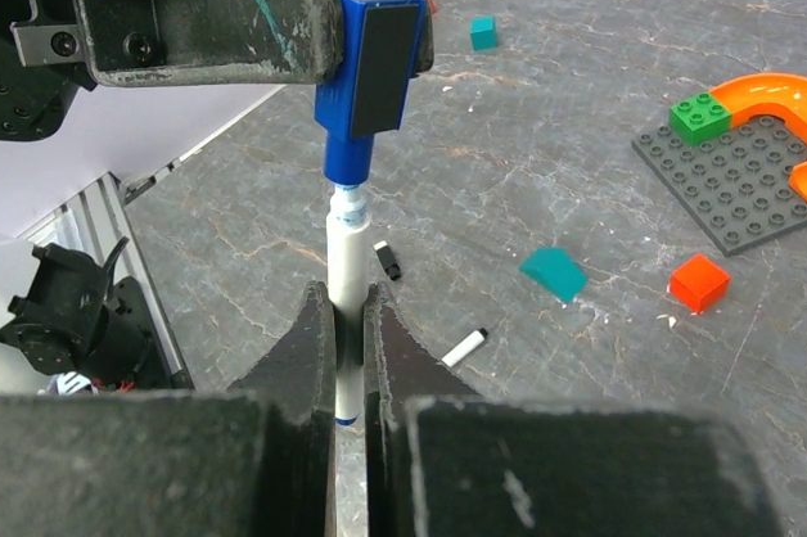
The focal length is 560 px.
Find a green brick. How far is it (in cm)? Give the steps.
Pixel: (697, 113)
Endpoints: (688, 97), (709, 138)
Size in pixels = √((709 - 688)² + (138 - 97)²) = 46 px
Actual size ≈ 3.6 cm
Depth = focal length × actual size / size in pixels = 560 × 3.6 / 46 = 43.8 cm
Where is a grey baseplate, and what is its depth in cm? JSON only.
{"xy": [724, 174], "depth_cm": 42.3}
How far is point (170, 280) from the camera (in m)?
0.59
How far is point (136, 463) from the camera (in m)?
0.03
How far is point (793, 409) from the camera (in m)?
0.33
